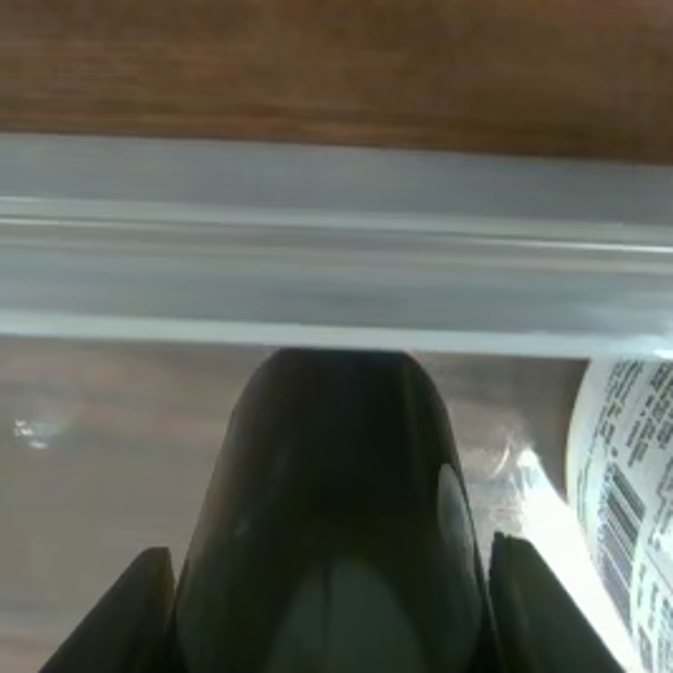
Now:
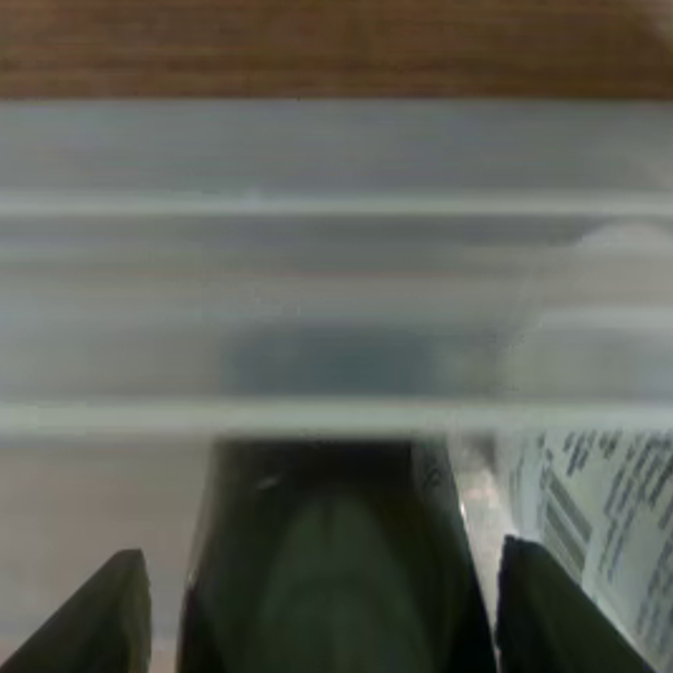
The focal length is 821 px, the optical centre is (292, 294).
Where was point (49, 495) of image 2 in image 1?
[158, 496]
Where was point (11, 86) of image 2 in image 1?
[174, 129]
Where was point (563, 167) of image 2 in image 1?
[643, 222]
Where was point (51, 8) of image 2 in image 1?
[218, 65]
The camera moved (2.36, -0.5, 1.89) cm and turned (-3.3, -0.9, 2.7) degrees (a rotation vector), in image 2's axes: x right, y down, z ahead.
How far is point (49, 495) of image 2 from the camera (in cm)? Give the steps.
In image 1: (158, 496)
Lens distortion: small
Without the rotation = (158, 496) rotated by (3.3, 0.9, -2.7) degrees = (181, 452)
Parallax in x = 181 - 49 = 132 px
Pixels from centre = 181 - 292 = -111 px
Depth = (focal length * move right - pixels from centre * move ahead) / parallax = (821 * 2.36 - (-111) * 1.89) / 132 = (1937.56 - (-209.79)) / 132 = 2147.35 / 132 = 16.3 cm
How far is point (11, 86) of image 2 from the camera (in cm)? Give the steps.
In image 1: (174, 129)
Lens distortion: small
Without the rotation = (174, 129) rotated by (3.3, 0.9, -2.7) degrees = (177, 85)
Parallax in x = 177 - 11 = 166 px
Pixels from centre = 177 - 292 = -115 px
Depth = (focal length * move right - pixels from centre * move ahead) / parallax = (821 * 2.36 - (-115) * 1.89) / 166 = (1937.56 - (-217.35)) / 166 = 2154.91 / 166 = 13.0 cm
